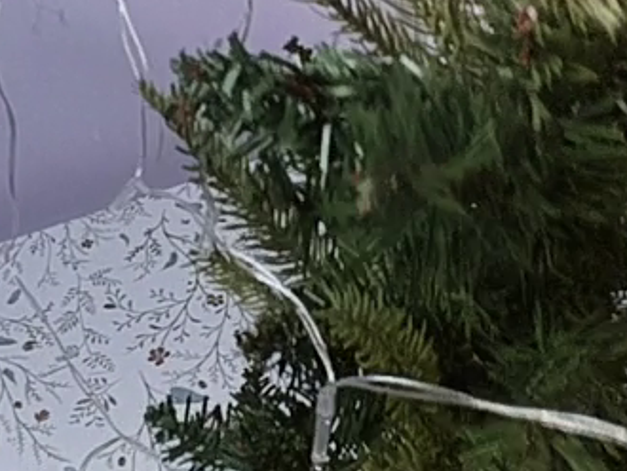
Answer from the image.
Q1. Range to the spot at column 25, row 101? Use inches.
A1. 24.6 in

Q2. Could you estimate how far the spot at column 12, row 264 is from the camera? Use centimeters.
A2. 59.8 cm

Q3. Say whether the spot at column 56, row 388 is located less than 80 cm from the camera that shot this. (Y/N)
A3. Y

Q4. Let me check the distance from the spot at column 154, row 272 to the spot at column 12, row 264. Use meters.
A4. 0.153 m

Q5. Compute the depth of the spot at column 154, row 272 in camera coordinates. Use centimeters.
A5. 58.8 cm

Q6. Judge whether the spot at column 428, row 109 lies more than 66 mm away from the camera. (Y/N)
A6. Y

